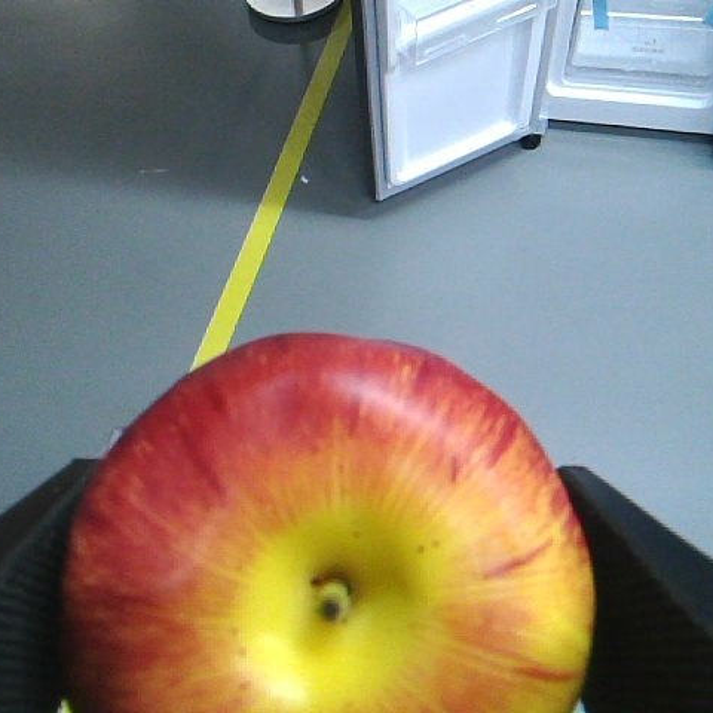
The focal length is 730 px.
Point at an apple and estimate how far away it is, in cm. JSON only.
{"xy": [330, 528], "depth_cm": 9.5}
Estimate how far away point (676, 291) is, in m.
1.346
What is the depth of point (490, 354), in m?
1.324
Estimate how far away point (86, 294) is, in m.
1.512
